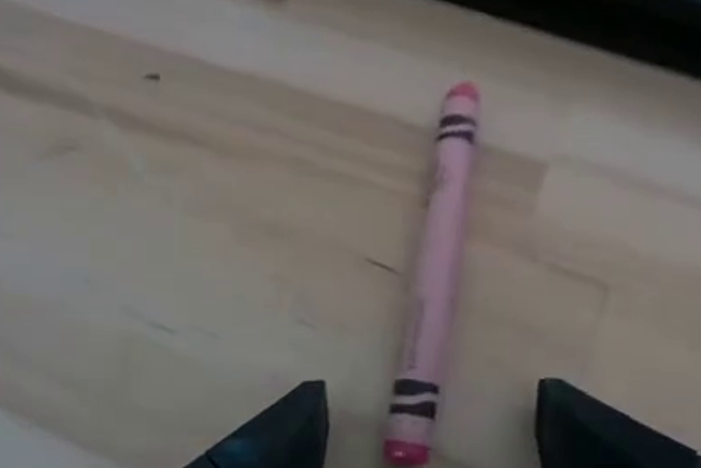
Q1. In the gripper frame, what is the left/right and up/down move toward the pink crayon at pixel <429, 274>? Measure in centimetres. Round it.
A1. Needs 0cm left and 2cm up to point at the pink crayon at pixel <429, 274>.

Q2. please estimate depth for the pink crayon at pixel <429, 274>
Measure in centimetres. Round it.
A2. Its depth is about 12cm.

